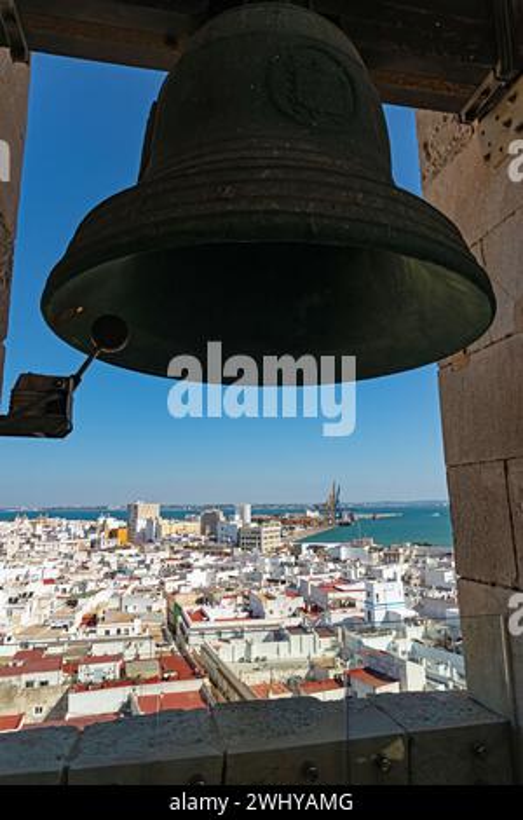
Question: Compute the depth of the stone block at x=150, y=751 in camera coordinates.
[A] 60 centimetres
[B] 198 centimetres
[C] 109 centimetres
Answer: B

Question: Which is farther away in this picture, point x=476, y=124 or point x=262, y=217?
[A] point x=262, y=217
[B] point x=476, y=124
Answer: B

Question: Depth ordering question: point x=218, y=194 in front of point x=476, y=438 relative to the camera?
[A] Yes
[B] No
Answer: A

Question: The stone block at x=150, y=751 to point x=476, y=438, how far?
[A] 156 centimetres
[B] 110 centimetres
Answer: A

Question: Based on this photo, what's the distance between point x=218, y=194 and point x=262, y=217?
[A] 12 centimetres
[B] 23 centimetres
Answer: A

